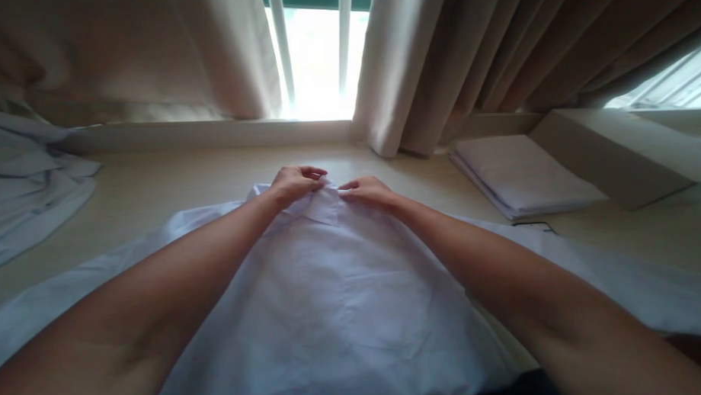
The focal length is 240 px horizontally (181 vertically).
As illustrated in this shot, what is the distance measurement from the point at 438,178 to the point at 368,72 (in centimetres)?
35.6

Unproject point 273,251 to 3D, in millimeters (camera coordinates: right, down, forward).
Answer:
(-123, 113, 411)

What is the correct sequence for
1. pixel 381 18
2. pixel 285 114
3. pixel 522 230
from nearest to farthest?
pixel 381 18 → pixel 522 230 → pixel 285 114

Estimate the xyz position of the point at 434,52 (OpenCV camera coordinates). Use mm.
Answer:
(140, -320, 356)

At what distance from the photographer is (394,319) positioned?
356 millimetres

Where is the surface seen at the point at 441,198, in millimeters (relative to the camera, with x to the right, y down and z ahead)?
(207, 3, 550)

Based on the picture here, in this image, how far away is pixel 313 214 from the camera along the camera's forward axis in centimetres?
45.2

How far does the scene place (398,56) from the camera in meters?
0.38

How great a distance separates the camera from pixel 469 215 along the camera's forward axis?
508 mm

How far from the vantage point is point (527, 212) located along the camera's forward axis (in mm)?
458

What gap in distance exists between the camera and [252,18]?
38.1cm

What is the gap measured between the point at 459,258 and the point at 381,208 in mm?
147

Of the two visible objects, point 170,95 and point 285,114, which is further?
point 285,114

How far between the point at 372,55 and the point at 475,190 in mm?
433

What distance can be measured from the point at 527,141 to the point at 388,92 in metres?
0.38

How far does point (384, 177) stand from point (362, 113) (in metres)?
0.23

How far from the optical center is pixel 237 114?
0.54m

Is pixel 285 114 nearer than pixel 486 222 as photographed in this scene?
No

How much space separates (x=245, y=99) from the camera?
50.6 cm

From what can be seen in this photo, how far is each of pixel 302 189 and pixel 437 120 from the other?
1.172 feet

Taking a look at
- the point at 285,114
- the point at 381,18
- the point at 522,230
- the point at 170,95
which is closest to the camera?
the point at 381,18

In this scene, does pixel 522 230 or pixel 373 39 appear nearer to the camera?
pixel 373 39

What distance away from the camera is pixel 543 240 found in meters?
0.44
